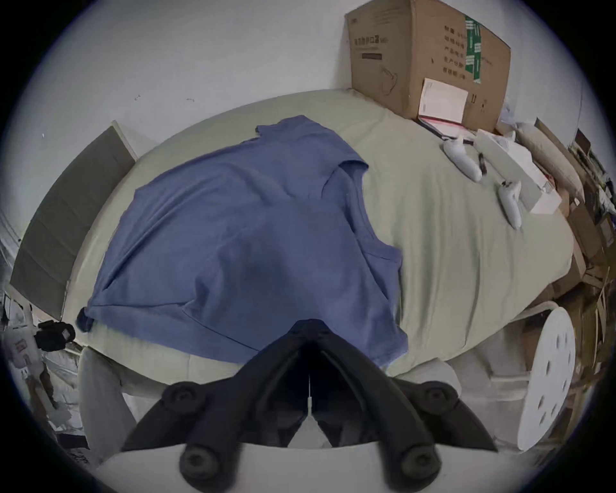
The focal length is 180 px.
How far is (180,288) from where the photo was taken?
0.21 metres

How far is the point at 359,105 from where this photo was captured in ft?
1.74

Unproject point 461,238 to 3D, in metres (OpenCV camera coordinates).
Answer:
(0.214, -0.012, 0.196)

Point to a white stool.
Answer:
(551, 377)

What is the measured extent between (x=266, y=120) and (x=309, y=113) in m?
0.15

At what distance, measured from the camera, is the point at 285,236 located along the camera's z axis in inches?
8.70

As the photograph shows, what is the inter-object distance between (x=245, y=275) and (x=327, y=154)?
271 millimetres

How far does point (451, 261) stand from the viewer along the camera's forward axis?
0.597 feet

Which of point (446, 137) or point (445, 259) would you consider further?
point (446, 137)

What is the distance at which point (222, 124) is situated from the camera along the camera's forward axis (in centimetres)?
60.4

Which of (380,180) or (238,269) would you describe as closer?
(238,269)

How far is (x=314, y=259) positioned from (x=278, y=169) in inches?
8.09

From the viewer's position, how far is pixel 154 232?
28.5 cm

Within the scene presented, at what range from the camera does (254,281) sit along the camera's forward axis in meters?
0.20

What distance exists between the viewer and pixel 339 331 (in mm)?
160

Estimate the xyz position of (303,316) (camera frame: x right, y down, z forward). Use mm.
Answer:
(-5, 69, 172)

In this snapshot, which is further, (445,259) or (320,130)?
(320,130)

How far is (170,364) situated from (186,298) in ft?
0.31
